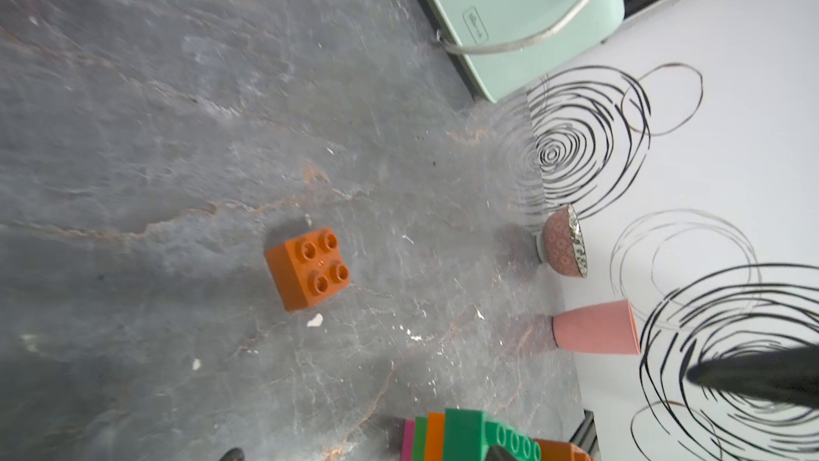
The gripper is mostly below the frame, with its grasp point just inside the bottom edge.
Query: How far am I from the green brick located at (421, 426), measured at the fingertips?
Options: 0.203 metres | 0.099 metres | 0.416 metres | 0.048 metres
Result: 0.099 metres
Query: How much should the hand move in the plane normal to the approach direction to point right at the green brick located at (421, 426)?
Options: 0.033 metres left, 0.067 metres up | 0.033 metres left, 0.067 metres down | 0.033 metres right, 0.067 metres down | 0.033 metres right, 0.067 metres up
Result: 0.033 metres right, 0.067 metres down
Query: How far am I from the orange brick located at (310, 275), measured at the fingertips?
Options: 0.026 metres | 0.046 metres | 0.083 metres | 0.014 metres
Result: 0.083 metres
